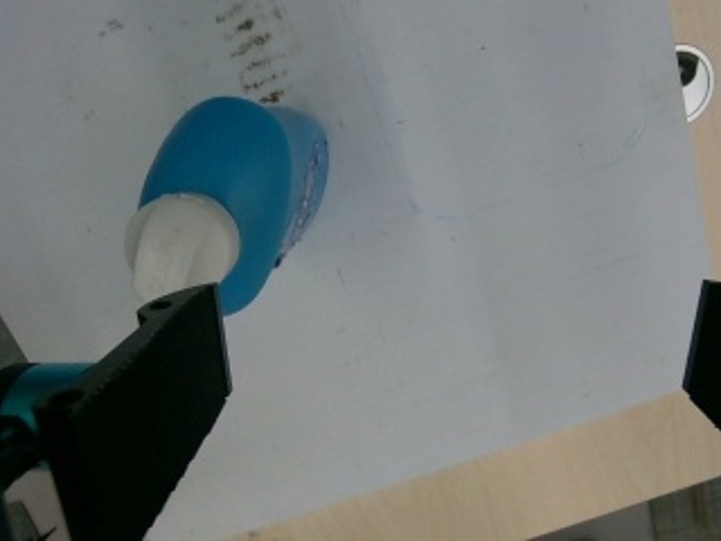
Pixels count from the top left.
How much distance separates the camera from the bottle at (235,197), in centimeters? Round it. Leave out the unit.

17

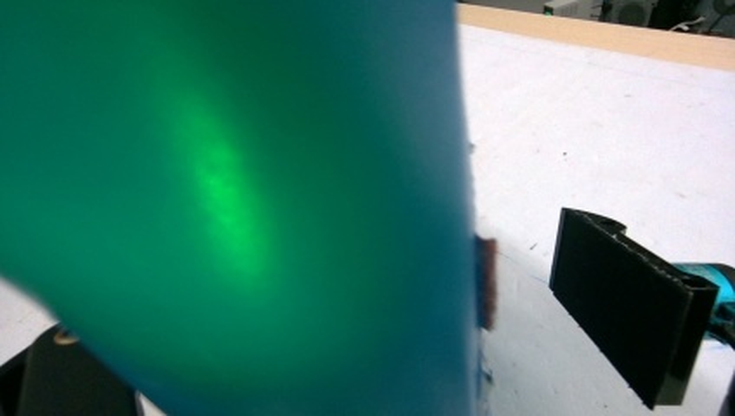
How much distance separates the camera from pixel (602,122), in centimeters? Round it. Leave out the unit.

22

